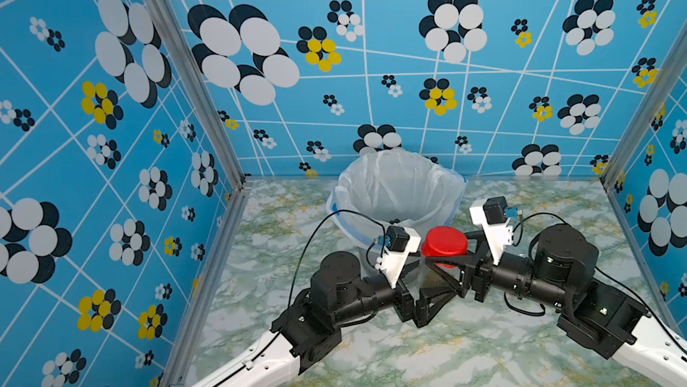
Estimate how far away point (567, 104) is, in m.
1.068
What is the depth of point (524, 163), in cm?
123.0
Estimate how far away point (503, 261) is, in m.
0.565
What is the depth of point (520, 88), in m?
1.031
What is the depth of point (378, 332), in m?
0.917
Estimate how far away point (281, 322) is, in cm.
55.0
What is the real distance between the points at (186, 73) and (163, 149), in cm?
20.5
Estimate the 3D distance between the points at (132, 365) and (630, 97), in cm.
134.9
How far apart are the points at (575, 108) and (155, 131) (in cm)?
106.2
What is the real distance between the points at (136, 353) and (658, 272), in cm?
128.3
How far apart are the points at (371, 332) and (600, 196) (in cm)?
80.0
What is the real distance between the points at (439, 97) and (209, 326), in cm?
82.3
